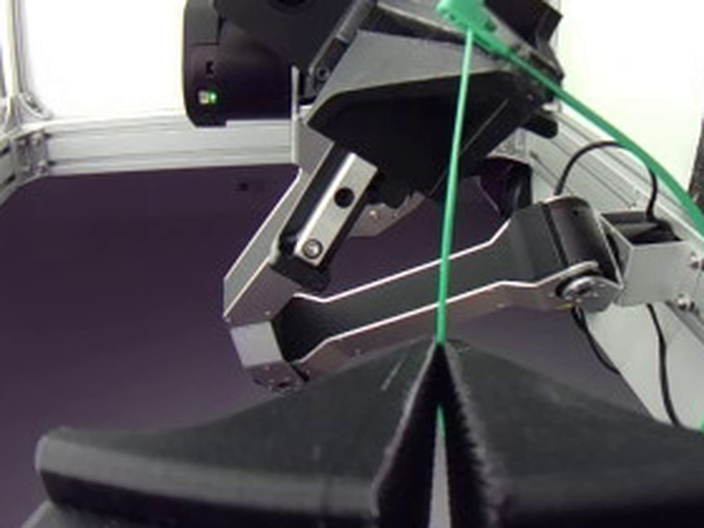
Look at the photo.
the point at 300,250 vs the point at 544,74, which is further away
The point at 300,250.
distance camera the point at 556,214
A rough figure will do.
About 41 cm.
Which of the point at 401,137 and the point at 199,21 is at the front, depth-wise?
The point at 401,137.
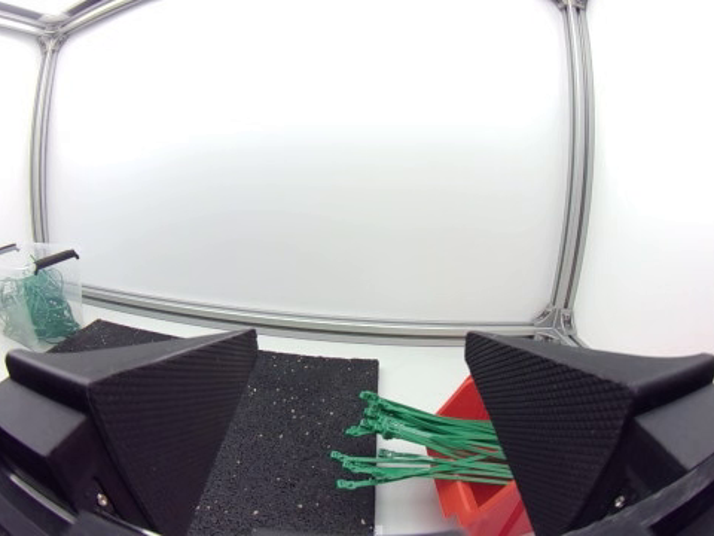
the red box at 469,405 vs the point at 299,186, which is further away
The point at 299,186.
distance camera the point at 408,167
A rough figure will do.
About 58 cm.
Which of the point at 170,451 and the point at 344,45 is at the front, depth-wise?
The point at 170,451.
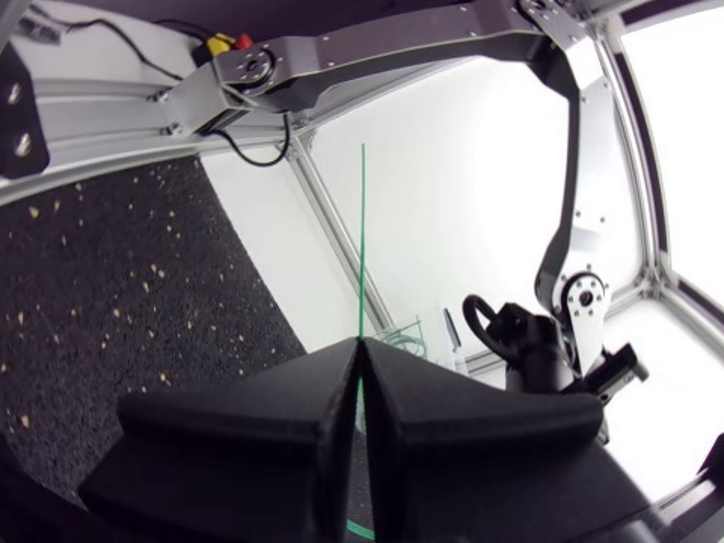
the point at 138,147 vs the point at 391,91, which is further away
The point at 391,91.
distance camera the point at 617,50
A rough figure will do.
About 48 cm.
Which of the point at 379,27 and the point at 456,141 is at the front, depth-wise?
The point at 379,27.
